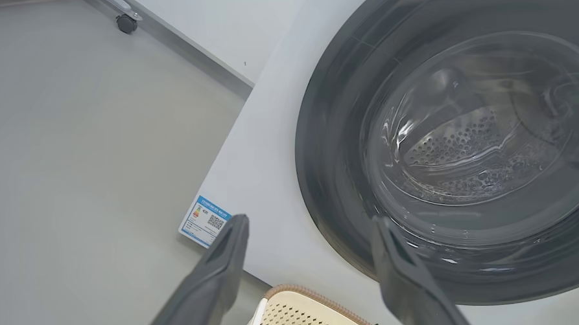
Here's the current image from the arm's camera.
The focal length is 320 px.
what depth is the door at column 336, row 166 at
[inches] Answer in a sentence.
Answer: The picture puts the door at column 336, row 166 at a depth of 16.5 in.
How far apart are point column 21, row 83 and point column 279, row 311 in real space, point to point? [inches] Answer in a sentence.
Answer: As the crow flies, point column 21, row 83 to point column 279, row 311 is 28.9 in.
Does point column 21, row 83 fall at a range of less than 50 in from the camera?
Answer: yes
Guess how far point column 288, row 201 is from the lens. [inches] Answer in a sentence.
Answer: From where the picture was taken, point column 288, row 201 is about 18.9 in away.
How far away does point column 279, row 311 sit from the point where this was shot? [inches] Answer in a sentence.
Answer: The distance from the camera to point column 279, row 311 is 19.5 in.
